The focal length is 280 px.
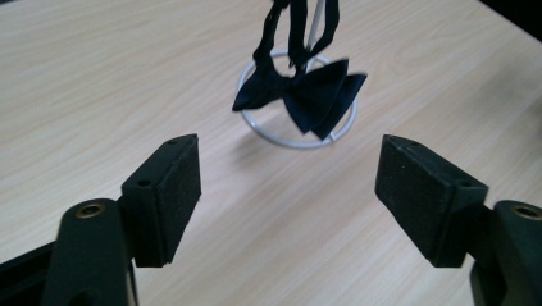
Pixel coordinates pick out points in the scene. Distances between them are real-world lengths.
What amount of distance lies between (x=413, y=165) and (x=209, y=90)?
0.875ft

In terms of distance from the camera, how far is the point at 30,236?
0.228 metres

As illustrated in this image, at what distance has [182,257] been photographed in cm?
23.3

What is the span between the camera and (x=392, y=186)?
3.77 inches

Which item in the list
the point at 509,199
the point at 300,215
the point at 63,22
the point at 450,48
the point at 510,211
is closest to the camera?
the point at 510,211

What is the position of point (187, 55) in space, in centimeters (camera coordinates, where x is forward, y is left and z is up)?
(33.5, 10.0, 11.7)

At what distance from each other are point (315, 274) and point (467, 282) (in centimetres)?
13.9

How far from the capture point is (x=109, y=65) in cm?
31.6

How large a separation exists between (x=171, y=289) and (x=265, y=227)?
3.62 inches

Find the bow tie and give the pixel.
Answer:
[300, 92]

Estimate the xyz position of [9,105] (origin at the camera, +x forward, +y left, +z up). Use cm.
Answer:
(28.0, 26.5, 4.8)

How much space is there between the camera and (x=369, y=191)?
10.97 inches

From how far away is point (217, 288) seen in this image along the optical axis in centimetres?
22.5

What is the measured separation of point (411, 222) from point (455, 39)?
43.1 cm

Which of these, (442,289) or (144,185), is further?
(442,289)

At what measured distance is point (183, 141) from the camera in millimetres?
96

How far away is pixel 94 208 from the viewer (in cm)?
7.1

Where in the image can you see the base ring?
(291, 138)
